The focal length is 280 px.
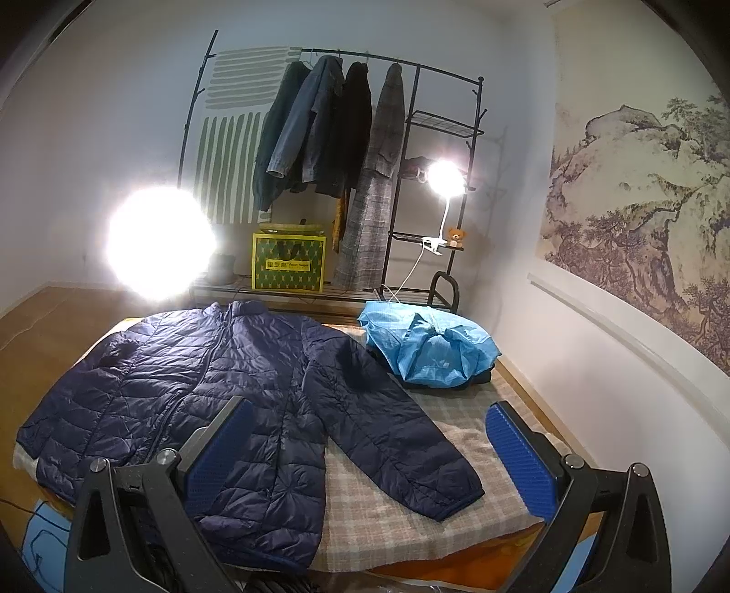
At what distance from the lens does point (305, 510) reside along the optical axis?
294mm

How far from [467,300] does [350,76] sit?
159.8cm

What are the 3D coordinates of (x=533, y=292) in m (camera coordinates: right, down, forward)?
(0.818, -0.108, 1.231)

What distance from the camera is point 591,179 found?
78.3 centimetres

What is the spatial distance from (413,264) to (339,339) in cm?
118.0

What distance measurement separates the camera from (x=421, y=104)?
3.679 feet

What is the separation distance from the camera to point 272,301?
127.0 cm

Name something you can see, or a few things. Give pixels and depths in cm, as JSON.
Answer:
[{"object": "clip lamp", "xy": [445, 180], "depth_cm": 99.2}]

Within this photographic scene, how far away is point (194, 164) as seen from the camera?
1.002 m

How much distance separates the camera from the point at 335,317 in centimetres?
134.3

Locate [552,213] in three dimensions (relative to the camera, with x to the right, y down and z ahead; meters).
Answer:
(0.859, -0.469, 1.051)

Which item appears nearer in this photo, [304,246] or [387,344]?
[387,344]

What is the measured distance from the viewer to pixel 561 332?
1019 millimetres

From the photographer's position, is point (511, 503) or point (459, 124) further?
point (459, 124)

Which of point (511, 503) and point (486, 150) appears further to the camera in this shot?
point (486, 150)

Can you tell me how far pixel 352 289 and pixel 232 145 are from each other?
88.3 centimetres

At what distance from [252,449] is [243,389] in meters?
0.135

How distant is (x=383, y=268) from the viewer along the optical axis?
4.508ft
